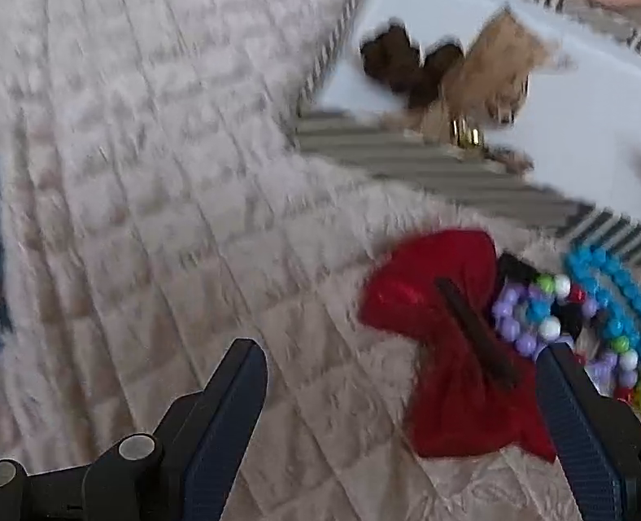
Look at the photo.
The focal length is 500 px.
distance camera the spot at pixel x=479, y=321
19.3 cm
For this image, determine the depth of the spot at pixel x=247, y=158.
25.0 cm
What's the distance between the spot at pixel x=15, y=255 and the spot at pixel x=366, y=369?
16.1 cm
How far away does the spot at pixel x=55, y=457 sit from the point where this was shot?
16.5 cm
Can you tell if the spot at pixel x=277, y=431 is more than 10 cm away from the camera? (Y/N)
Y
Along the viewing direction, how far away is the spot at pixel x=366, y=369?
20.1 cm
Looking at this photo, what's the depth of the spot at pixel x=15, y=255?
19.4 cm
